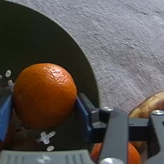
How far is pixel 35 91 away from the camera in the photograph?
128 mm

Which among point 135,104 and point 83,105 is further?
point 135,104

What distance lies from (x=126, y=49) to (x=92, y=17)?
0.234 feet

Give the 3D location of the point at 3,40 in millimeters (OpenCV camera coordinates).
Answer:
(-77, -41, 218)

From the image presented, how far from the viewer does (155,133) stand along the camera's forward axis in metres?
0.083

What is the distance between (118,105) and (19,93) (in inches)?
5.49

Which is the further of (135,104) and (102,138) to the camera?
(135,104)

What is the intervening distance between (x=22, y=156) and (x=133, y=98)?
0.209 meters

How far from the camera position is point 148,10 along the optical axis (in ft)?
1.201

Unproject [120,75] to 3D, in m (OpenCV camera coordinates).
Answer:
(0.045, -0.007, 0.273)

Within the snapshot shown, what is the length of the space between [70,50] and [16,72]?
7.8 centimetres

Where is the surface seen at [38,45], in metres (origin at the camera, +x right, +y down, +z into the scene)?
(-0.040, -0.034, 0.208)

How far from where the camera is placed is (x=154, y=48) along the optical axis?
0.311m

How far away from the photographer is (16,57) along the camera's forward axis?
0.227m

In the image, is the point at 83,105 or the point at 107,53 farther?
the point at 107,53

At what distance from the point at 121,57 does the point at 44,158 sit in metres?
0.239

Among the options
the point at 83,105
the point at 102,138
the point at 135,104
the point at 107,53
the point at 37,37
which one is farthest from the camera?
the point at 107,53

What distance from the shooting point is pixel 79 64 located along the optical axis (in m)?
0.181

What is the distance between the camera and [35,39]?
0.207 metres

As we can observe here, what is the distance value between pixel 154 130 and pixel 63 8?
27.3 cm

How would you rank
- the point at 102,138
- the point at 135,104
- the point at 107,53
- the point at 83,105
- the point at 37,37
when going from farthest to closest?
1. the point at 107,53
2. the point at 135,104
3. the point at 37,37
4. the point at 83,105
5. the point at 102,138

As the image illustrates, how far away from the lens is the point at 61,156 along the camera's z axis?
65 mm

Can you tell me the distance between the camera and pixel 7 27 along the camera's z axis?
8.20 inches
